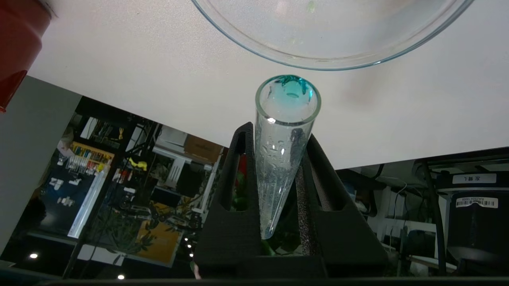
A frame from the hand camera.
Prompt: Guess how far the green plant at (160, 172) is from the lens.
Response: 272.1 cm

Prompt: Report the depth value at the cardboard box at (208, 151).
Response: 250.8 cm

